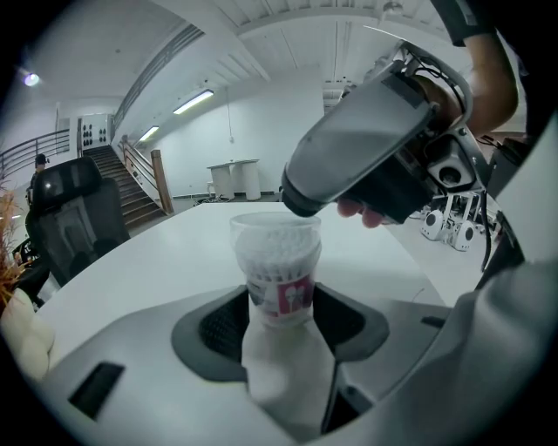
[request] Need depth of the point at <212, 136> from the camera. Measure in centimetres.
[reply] 251.9
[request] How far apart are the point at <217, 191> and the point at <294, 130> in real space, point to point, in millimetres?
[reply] 1881
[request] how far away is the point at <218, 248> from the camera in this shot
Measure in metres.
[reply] 0.207
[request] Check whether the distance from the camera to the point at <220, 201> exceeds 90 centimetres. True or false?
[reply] True.
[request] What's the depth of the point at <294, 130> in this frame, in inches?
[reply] 83.5
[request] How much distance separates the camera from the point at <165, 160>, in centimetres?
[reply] 314.8
